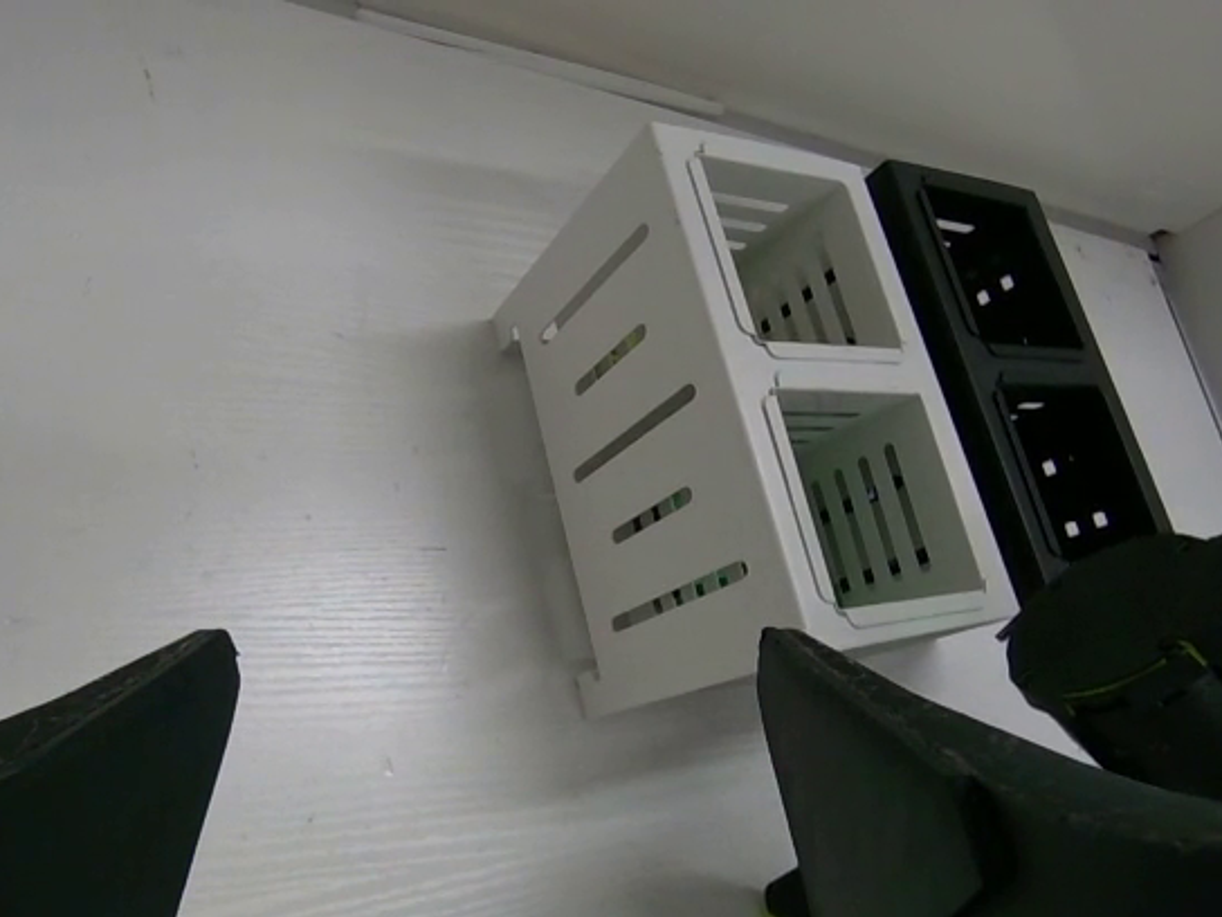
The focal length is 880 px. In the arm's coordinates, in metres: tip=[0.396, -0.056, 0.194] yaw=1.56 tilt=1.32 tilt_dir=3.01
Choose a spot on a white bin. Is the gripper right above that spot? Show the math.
White bin: pixel (760, 470)
Going straight down, the gripper lands at: (276, 786)
Gap right in the picture ≈ 0.113 m
Gap up in the picture ≈ 0.085 m
Picture right, in the arm's axes = (cos(yaw), sin(yaw)) = (cos(1.56), sin(1.56)) = (0.011, 1.000)
Picture up, in the arm's axes = (-sin(yaw), cos(yaw)) = (-1.000, 0.011)
Move = gap right × picture right + gap up × picture up = 0.113 × (0.011, 1.000) + 0.085 × (-1.000, 0.011) = (-0.084, 0.114) m
Target = tip + move = (0.396, -0.056) + (-0.084, 0.114) = (0.312, 0.058) m
Length of the move = √((-0.084)² + 0.114²) = 0.142 m
Lined up (within 0.02 m)? 0.142 ≥ 0.02, so no
